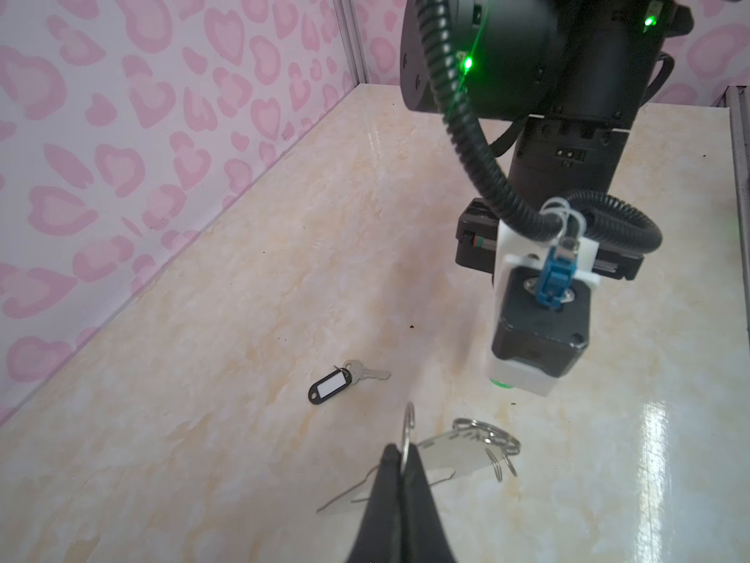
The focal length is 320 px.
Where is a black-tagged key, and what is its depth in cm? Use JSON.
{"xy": [333, 384], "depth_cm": 33.3}
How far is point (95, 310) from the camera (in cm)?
45.7
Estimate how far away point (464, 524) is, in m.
0.251
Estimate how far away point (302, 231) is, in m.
0.491
